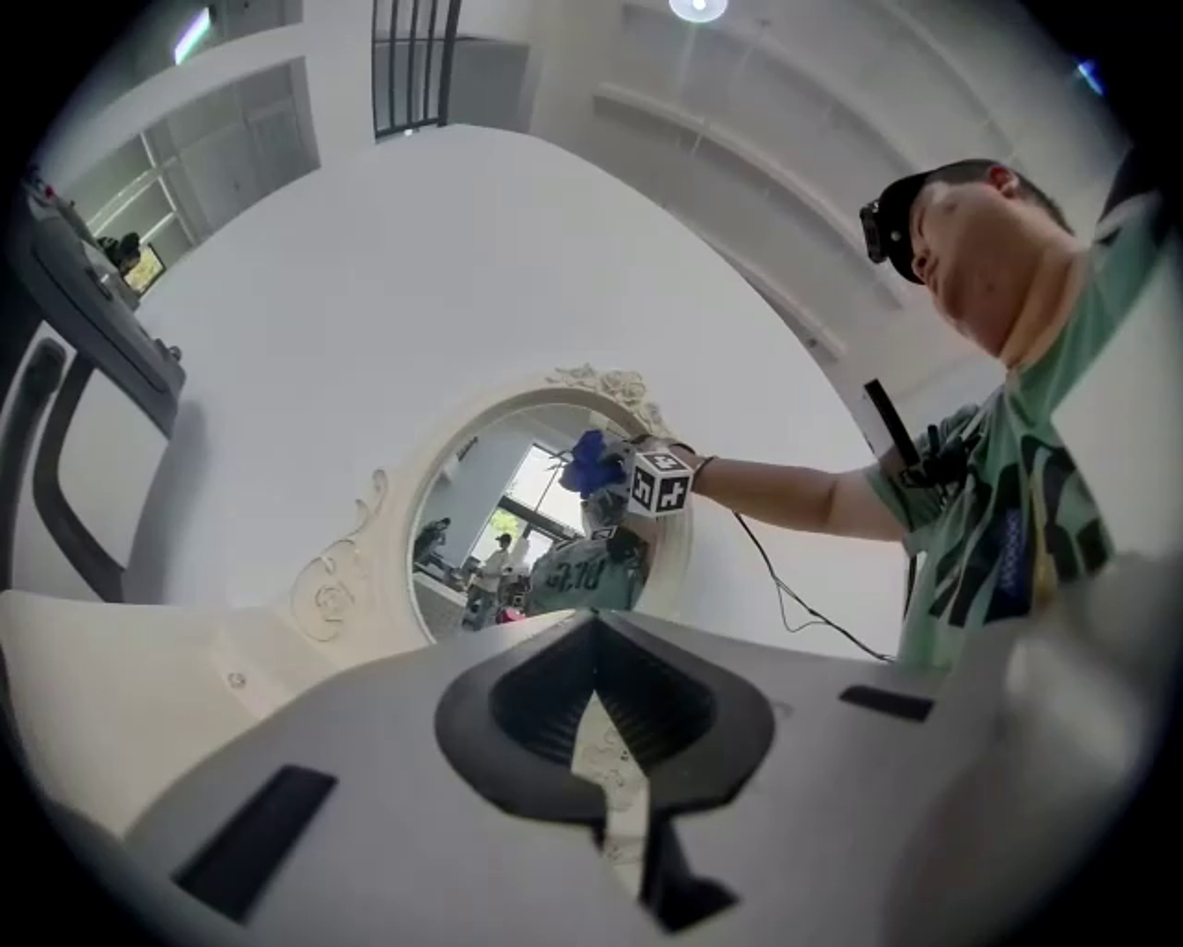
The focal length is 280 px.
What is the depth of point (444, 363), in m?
0.502
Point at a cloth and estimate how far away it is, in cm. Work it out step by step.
Pixel: (577, 574)
Opposite edges: (531, 578), (642, 572)
Span in the image = √((642 − 531)² + (578 − 572)²) = 111 px
Real span ≈ 21.2 cm
Distance from the camera = focal length × real span / span in the image = 280 × 21.2 / 111 = 53.5 cm
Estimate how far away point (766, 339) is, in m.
0.954
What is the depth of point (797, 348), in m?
1.052
